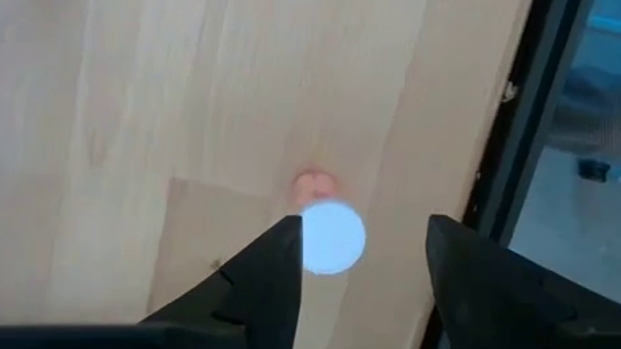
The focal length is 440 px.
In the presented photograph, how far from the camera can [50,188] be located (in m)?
0.201

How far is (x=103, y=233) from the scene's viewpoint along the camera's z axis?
0.208 metres

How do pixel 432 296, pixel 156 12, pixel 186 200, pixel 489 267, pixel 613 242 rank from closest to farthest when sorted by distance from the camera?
pixel 489 267 < pixel 156 12 < pixel 186 200 < pixel 432 296 < pixel 613 242

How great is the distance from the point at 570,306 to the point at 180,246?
0.180 meters

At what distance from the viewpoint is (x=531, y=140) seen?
0.209 metres

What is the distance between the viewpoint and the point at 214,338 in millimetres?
49

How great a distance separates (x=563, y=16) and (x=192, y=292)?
0.207 meters

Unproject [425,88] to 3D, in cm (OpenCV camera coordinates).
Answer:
(5.4, -4.0, 20.1)

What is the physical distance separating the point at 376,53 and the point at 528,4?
0.242 feet

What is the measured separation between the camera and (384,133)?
0.205 m

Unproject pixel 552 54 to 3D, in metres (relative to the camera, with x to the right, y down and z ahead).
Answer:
(0.114, -0.056, 0.200)

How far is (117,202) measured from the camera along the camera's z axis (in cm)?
20.5

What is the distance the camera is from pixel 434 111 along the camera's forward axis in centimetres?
20.4

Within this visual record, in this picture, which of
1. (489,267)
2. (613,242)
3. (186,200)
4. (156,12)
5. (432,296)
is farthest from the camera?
(613,242)

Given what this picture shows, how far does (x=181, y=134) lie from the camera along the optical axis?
7.83 inches

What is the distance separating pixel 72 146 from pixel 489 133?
194mm

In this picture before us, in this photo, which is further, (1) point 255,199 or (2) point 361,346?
(2) point 361,346

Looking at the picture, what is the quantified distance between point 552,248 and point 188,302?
3.917 ft

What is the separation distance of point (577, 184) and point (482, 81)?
1.006 m

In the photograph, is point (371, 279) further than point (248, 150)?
Yes

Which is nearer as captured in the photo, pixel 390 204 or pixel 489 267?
pixel 489 267

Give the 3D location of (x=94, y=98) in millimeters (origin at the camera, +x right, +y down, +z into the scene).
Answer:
(-95, -34, 193)

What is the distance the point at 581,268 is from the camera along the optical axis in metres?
1.092
